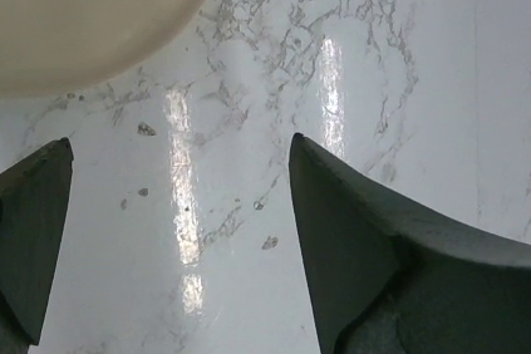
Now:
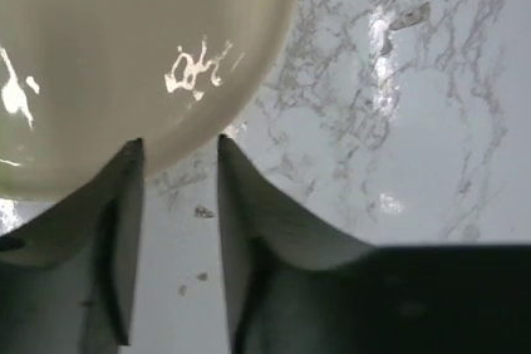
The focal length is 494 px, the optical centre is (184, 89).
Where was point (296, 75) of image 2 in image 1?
[233, 10]
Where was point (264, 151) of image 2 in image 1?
[203, 76]
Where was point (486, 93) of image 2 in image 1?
[400, 44]
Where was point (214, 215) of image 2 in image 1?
[155, 133]
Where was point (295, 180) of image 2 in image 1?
[231, 107]
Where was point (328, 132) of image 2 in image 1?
[261, 65]
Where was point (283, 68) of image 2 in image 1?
[221, 2]
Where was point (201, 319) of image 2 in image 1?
[141, 234]
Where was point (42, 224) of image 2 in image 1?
on the gripper
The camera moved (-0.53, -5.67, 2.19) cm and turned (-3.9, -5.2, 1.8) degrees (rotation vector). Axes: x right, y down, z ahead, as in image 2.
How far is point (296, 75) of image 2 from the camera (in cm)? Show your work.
In image 1: (233, 10)
Lens distortion: small
Without the rotation = (233, 10) rotated by (3.9, 5.2, -1.8) degrees = (277, -28)
Disparity in y = -28 - 75 = -103 px
Pixels from centre = -28 - 89 = -117 px
Depth = (focal length · move down - pixels from centre · move ahead) / disparity = (494 · (-5.67) - (-117) · 2.19) / (-103) = (-2800.98 - (-256.23)) / (-103) = -2544.75 / (-103) = 24.7 cm
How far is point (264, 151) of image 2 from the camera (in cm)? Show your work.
In image 1: (203, 76)
Lens distortion: small
Without the rotation = (203, 76) rotated by (3.9, 5.2, -1.8) degrees = (247, 41)
Disparity in y = 41 - 151 = -110 px
Pixels from centre = 41 - 89 = -48 px
Depth = (focal length · move down - pixels from centre · move ahead) / disparity = (494 · (-5.67) - (-48) · 2.19) / (-110) = (-2800.98 - (-105.12)) / (-110) = -2695.86 / (-110) = 24.5 cm
